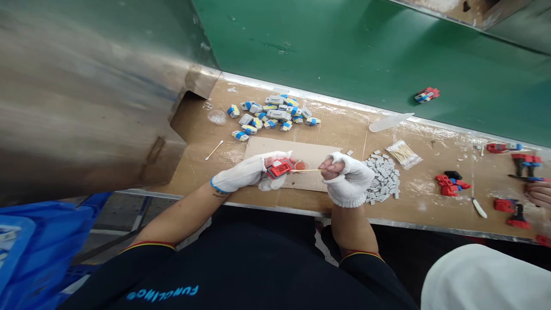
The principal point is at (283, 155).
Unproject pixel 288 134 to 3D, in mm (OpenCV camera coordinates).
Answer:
(14, -72, 350)

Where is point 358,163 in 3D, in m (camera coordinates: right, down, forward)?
(0.103, 0.014, 0.184)

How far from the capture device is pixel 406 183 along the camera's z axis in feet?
1.252

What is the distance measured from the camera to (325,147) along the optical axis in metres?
0.357

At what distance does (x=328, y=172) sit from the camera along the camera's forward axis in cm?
19.5

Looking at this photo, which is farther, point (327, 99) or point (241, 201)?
point (327, 99)

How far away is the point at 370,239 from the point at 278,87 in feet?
1.729

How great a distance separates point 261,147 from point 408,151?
1.331 ft

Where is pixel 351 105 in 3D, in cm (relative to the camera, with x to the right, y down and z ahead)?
(20.0, -19.7, 39.5)

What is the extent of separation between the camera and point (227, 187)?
0.251 meters

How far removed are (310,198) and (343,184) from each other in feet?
0.555

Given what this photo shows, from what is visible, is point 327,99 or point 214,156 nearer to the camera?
point 214,156

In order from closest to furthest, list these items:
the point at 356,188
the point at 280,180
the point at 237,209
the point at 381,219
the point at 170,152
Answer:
the point at 356,188, the point at 280,180, the point at 170,152, the point at 237,209, the point at 381,219

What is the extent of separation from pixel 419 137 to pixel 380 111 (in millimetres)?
160

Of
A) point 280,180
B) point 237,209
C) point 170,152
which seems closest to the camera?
point 280,180

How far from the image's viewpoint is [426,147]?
0.411m

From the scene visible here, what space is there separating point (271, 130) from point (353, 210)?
0.291 meters

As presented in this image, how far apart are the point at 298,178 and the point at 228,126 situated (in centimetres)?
24.2

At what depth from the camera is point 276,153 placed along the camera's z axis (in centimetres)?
24.4

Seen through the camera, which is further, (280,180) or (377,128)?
(377,128)

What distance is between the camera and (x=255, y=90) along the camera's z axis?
1.175 feet

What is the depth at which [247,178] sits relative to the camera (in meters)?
0.226

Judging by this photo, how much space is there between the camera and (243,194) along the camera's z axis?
1.031 feet
